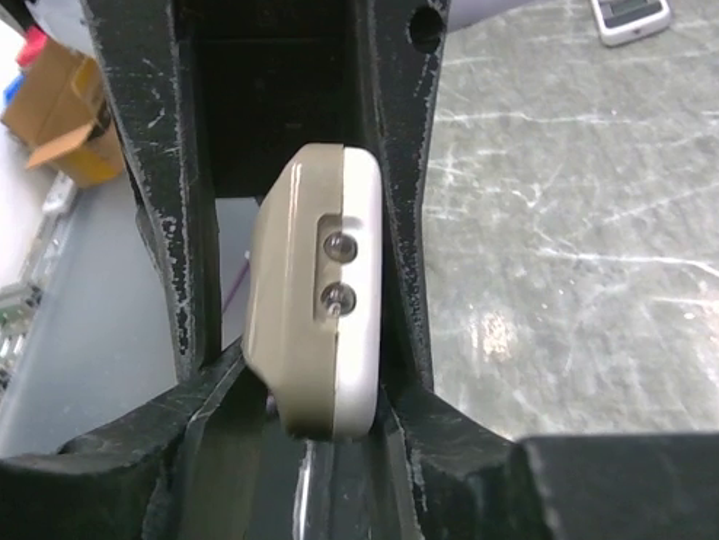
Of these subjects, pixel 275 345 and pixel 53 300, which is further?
pixel 53 300

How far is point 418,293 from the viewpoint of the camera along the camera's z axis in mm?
121

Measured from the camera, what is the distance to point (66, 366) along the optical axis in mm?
639

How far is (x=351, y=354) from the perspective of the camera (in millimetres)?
96

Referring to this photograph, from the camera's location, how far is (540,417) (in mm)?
381

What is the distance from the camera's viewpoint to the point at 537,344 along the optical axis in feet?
1.33

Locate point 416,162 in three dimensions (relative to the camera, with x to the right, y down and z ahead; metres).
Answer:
(0.012, -0.023, 0.121)

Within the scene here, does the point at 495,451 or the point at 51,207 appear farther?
the point at 51,207

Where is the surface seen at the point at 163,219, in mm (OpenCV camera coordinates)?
(-40, -10, 114)

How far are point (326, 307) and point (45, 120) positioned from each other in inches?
32.14

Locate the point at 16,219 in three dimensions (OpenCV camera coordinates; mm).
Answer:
(-637, -95, 1026)

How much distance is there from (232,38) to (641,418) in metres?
0.33

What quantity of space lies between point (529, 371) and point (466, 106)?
281 millimetres

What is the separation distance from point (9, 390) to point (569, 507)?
77.5 centimetres

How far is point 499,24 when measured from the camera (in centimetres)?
60.5

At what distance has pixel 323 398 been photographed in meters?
0.10

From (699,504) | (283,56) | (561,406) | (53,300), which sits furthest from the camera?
(53,300)

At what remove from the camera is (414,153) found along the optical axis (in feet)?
0.40

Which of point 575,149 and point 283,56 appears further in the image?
point 575,149

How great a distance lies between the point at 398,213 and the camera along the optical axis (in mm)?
120

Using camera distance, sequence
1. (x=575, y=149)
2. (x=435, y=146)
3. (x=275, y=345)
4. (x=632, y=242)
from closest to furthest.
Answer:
(x=275, y=345) < (x=632, y=242) < (x=575, y=149) < (x=435, y=146)

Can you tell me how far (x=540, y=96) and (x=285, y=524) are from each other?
42.1 centimetres

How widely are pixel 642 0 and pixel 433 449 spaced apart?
557 mm
